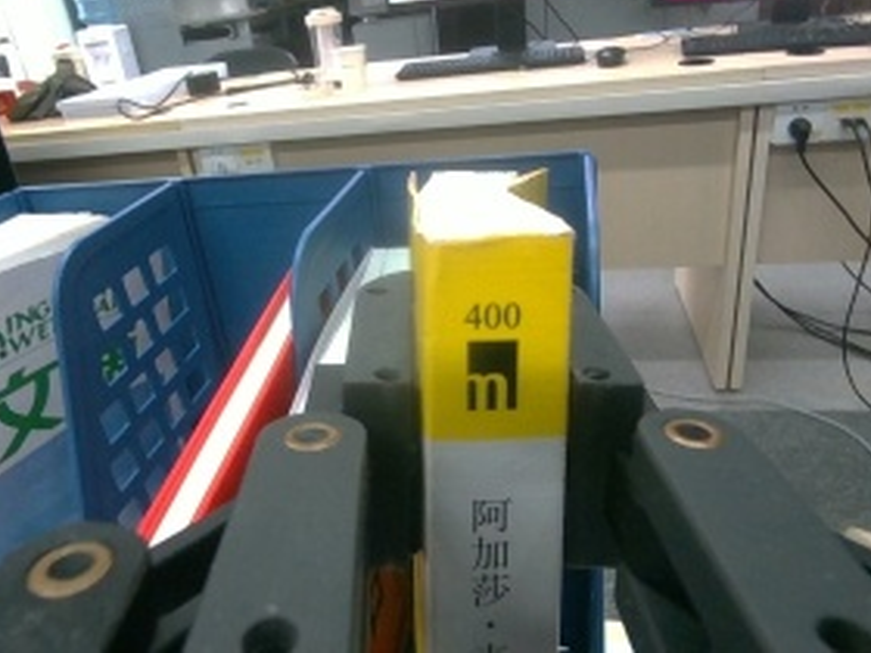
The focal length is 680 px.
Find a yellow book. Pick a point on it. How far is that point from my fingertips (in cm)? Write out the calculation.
Where the fingertips would meet: at (457, 321), depth: about 11.2 cm
Yellow book: at (493, 573), depth: about 7.9 cm
Ahead = object depth - fingertip depth = 7.9 - 11.2 = -3.3 cm
Right of the fingertips: about 0.2 cm
Down from the fingertips: about 2.8 cm
Distance = sqrt(ahead^2 + right^2 + down^2) = sqrt((-3.3)^2 + 0.2^2 + 2.8^2) = 4.3 cm
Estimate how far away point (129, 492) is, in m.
0.245
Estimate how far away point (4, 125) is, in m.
1.674
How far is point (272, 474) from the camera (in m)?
0.065
